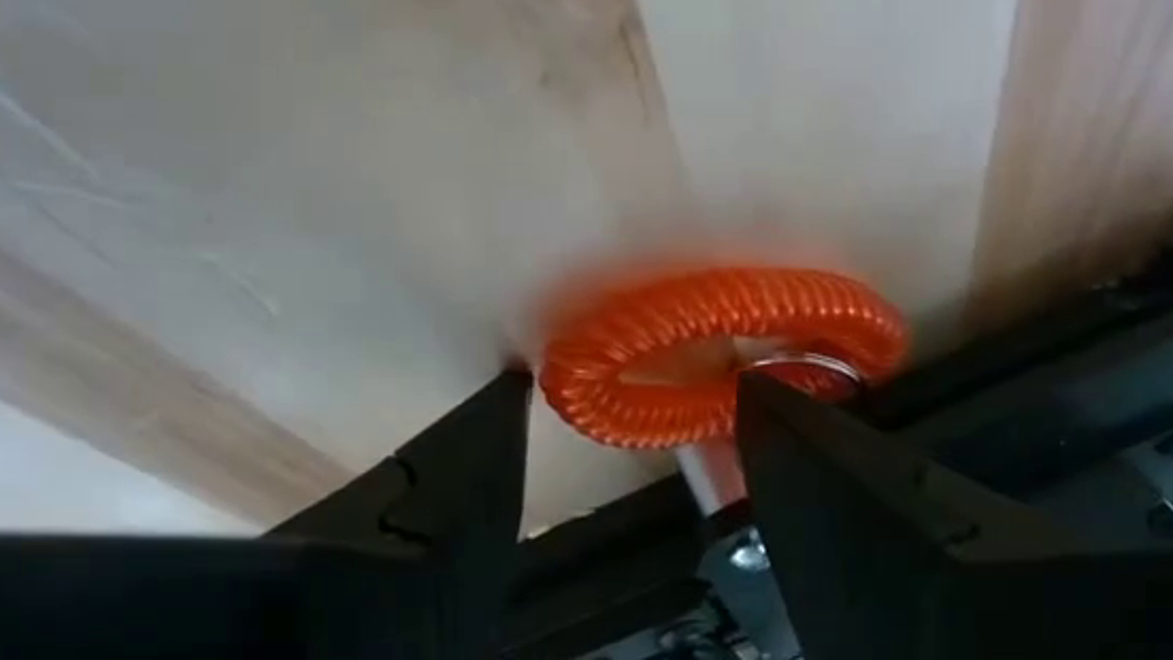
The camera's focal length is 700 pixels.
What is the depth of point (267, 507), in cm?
10.9
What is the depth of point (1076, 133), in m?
0.10
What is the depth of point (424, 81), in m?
0.07
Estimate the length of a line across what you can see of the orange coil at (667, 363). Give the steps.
Physical span ~ 5.7 cm
Edge pixels: (545, 392), (896, 311)
Apparent span = sqrt((896 - 545)**2 + (392 - 311)**2) = 360 px
